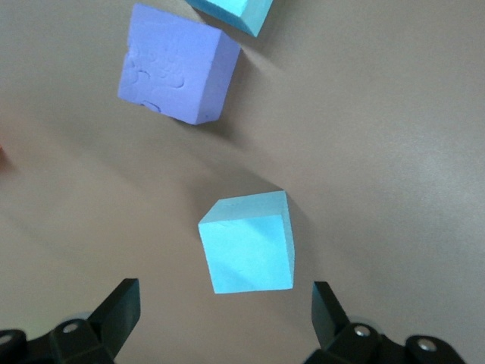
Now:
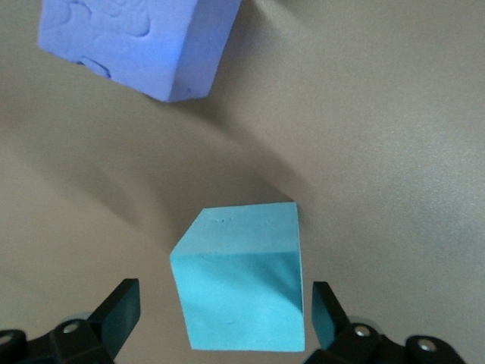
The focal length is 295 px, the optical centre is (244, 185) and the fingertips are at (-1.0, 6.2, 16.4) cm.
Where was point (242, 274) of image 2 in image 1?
[247, 234]
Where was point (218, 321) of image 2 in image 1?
[232, 269]
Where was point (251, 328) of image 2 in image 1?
[255, 273]
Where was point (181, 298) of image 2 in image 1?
[206, 254]
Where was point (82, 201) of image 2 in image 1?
[132, 198]
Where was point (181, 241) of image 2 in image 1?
[205, 216]
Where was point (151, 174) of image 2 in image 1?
[180, 176]
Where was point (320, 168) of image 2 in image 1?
[299, 165]
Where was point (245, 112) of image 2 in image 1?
[245, 128]
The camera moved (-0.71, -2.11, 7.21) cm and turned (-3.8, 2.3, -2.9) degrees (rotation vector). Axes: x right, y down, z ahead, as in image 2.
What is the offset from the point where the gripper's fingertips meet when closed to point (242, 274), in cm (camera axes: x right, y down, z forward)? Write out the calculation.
In image 1: (247, 234)
Lens distortion: small
Corrected for the turn = (247, 234) rotated by (3.8, -2.3, 2.9) degrees = (233, 214)
Shift in y = 214 - 274 = -60 px
Pixels from centre = 214 - 185 = 29 px
Depth = (focal length * move down - pixels from centre * move ahead) / shift = (295 * (-2.11) - 29 * 7.21) / (-60) = (-622.45 - 209.09) / (-60) = -831.54 / (-60) = 13.9 cm
Right of the camera = (x - centre x) * depth / focal length = (242 - 244) * 13.9 / 295 = -0.1 cm
Down from the camera = (y - centre y) * depth / focal length = (274 - 185) * 13.9 / 295 = 4.2 cm
Offset = (right, down, depth) - fingertips = (-0.1, 4.2, 13.9) - (-1.0, 6.2, 16.4) = (0.9, -2.0, -2.5) cm
Between the fingers? no
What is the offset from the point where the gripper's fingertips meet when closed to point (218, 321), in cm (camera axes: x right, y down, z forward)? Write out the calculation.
In image 1: (232, 269)
Lens distortion: small
Corrected for the turn = (232, 269) rotated by (3.8, -2.3, 2.9) degrees = (217, 247)
Shift in y = 247 - 321 = -74 px
Pixels from centre = 247 - 185 = 62 px
Depth = (focal length * move down - pixels from centre * move ahead) / shift = (295 * (-2.11) - 62 * 7.21) / (-74) = (-622.45 - 447.02) / (-74) = -1069.47 / (-74) = 14.5 cm
Right of the camera = (x - centre x) * depth / focal length = (218 - 244) * 14.5 / 295 = -1.3 cm
Down from the camera = (y - centre y) * depth / focal length = (321 - 185) * 14.5 / 295 = 6.7 cm
Offset = (right, down, depth) - fingertips = (-1.3, 6.7, 14.5) - (-1.0, 6.2, 16.4) = (-0.3, 0.5, -1.9) cm
Between the fingers? yes
